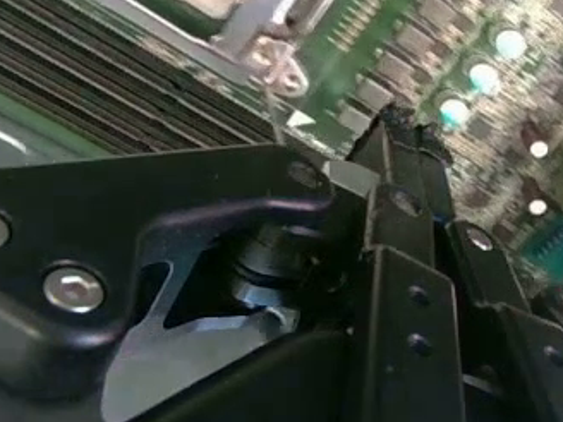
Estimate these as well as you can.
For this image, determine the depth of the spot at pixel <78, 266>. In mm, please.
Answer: 76 mm
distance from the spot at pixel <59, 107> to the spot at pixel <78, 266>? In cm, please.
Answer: 16.2 cm
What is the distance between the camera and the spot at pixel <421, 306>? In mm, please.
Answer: 90 mm
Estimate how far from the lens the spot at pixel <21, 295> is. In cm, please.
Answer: 6.9 cm
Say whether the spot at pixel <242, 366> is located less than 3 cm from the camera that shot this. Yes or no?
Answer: no
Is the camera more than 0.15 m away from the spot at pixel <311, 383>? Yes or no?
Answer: no
